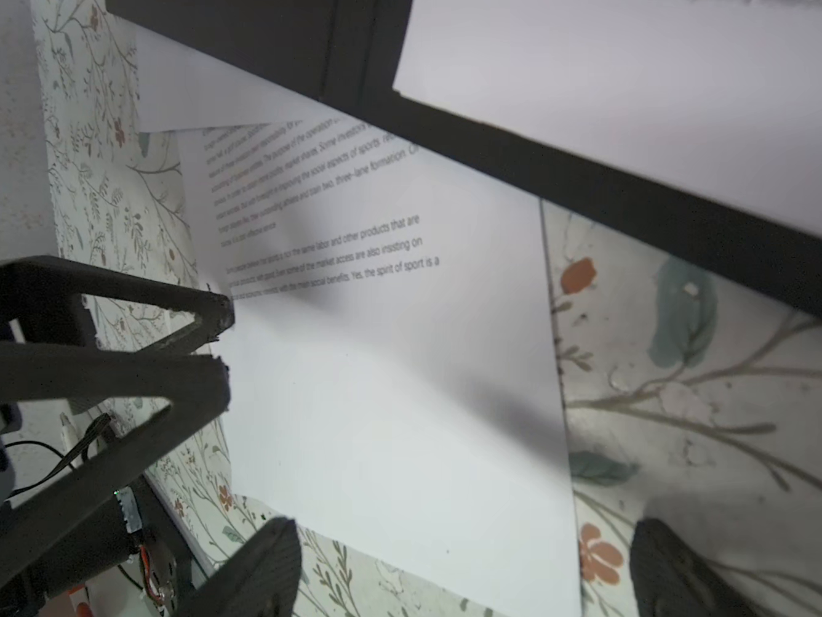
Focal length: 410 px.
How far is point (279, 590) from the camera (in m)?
0.086
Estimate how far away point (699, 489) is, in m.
0.087
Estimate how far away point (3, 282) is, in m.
0.163
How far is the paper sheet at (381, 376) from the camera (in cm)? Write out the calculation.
Actual size ≈ 15.0 cm
Opposite edges: (352, 119), (404, 569)
Size in pixels = √((404 - 352)² + (569 - 119)²) = 453 px
Depth = focal length × actual size / size in pixels = 410 × 15.0 / 453 = 13.6 cm
